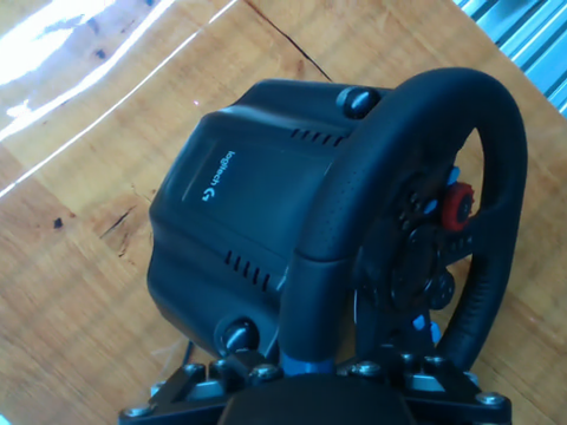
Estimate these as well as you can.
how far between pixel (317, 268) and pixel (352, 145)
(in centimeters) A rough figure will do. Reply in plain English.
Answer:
~7 centimeters
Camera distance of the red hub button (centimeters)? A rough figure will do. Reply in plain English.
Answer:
I'd estimate 37 centimeters.
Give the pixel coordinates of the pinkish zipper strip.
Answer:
I'd need a view that shows the pinkish zipper strip, and this one doesn't.
